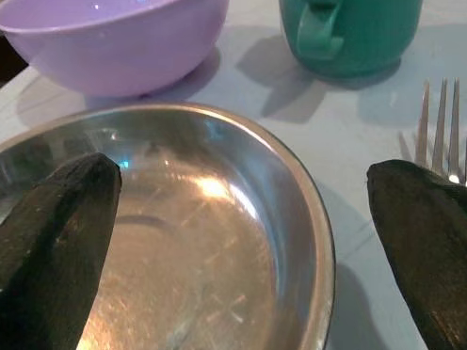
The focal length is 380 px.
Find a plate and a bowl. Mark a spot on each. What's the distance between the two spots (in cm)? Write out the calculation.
Plate: at (216, 294), depth ≈ 13.1 cm
Bowl: at (121, 25), depth ≈ 17.5 cm
Gap in the image plane ≈ 11.6 cm
Depth gap = 17.5 - 13.1 = 4.4 cm
Total distance = sqrt(gap in the image plane^2 + depth gap^2) = sqrt(11.6^2 + 4.4^2) = 12.4 cm
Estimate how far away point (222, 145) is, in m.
0.161
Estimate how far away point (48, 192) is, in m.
0.075
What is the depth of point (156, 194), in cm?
17.0
